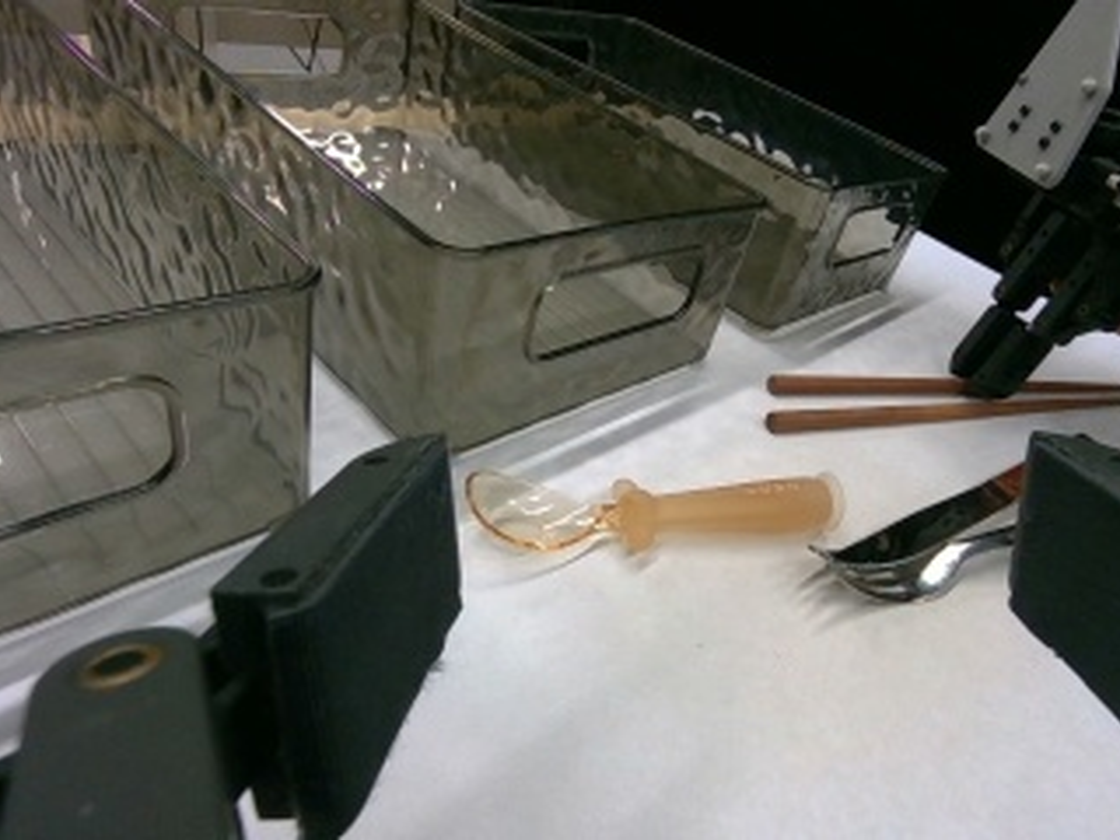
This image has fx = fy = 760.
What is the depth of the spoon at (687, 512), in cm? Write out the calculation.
Real size ≈ 12.6 cm
Edge pixels: (470, 510), (841, 514)
Size in the image = √((841 − 470)² + (514 − 510)²) = 371 px
Depth = focal length × real size ÷ size in the image = 760 × 12.6 ÷ 371 = 25.8 cm
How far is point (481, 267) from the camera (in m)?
0.207
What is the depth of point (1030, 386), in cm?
41.3
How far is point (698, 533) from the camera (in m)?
0.253
